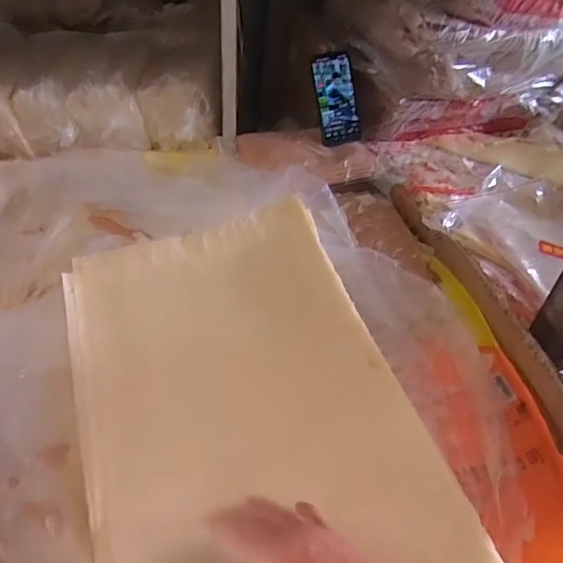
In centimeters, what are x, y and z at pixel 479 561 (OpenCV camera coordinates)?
(16.3, 23.0, 41.4)

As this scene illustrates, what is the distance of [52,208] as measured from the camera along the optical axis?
77.1 cm

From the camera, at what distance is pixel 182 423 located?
543 millimetres

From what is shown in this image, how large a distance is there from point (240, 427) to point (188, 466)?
68 mm

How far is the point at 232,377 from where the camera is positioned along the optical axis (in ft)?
1.92

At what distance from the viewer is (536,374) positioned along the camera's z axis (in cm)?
52.6

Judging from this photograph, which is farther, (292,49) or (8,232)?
(292,49)

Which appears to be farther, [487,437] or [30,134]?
[30,134]

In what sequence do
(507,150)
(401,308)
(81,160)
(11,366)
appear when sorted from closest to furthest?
(11,366) → (401,308) → (81,160) → (507,150)

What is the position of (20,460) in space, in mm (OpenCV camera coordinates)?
(-252, 172, 485)

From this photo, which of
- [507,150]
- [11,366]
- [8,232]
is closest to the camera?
[11,366]

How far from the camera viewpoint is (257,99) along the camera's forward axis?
130.2 cm

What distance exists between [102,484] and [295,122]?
2.619 ft

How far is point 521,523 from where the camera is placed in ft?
1.66

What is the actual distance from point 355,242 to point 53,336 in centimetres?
42.7

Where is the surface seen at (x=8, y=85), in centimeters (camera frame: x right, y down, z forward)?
(-46.6, -33.4, 85.9)

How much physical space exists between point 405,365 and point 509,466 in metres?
0.15

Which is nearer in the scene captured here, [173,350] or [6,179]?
[173,350]

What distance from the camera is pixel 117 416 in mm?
533

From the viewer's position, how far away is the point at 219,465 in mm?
509

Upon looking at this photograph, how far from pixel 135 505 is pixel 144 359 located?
0.17 meters

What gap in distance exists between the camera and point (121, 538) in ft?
1.39

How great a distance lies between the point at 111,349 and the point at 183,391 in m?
0.10
